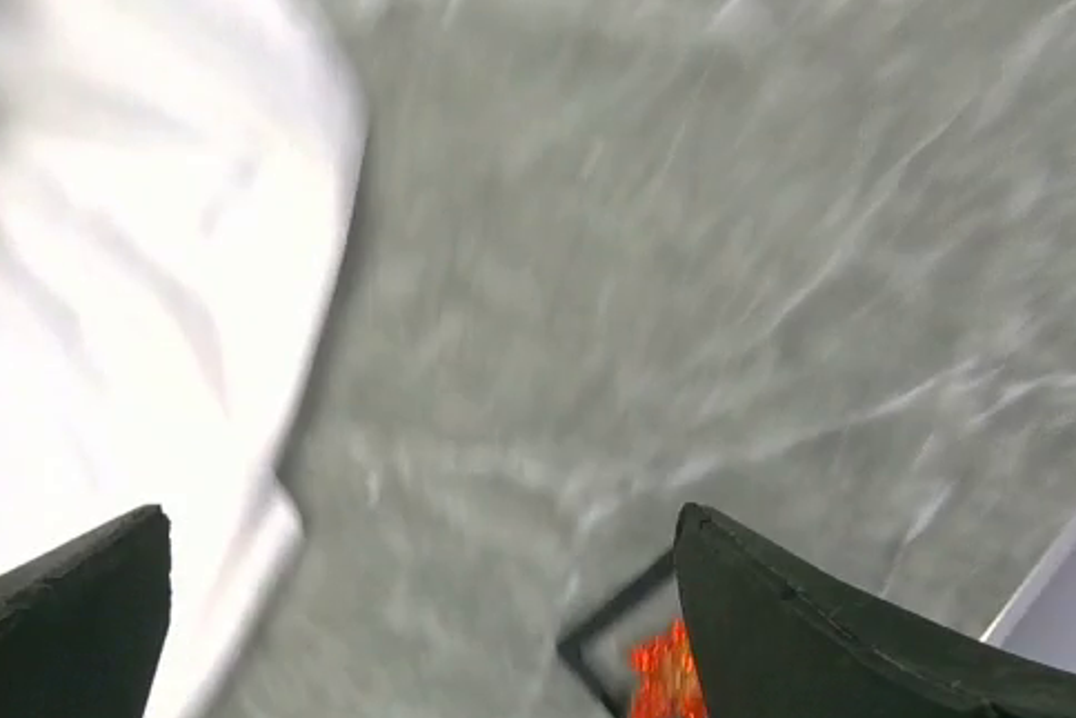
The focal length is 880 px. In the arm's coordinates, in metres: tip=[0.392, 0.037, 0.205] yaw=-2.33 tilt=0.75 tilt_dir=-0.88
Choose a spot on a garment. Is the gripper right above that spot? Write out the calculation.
Garment: at (136, 123)
Where the gripper would land: (390, 400)
Gap right in the image ≈ -0.089 m
Gap up in the image ≈ 0.102 m
Image right, in the arm's axes = (cos(yaw), sin(yaw)) = (cos(-2.33), sin(-2.33)) = (-0.688, -0.725)
Image up, in the arm's axes = (-sin(yaw), cos(yaw)) = (0.725, -0.688)
Move = gap right * image right + gap up * image up = -0.089 * (-0.688, -0.725) + 0.102 * (0.725, -0.688) = (0.135, -0.006) m
New position = tip + move = (0.392, 0.037) + (0.135, -0.006) = (0.527, 0.031) m
Distance to move = sqrt(0.135^2 + (-0.006)^2) = 0.135 m
Lined up (within 0.02 m)? 0.135 >= 0.02, so no
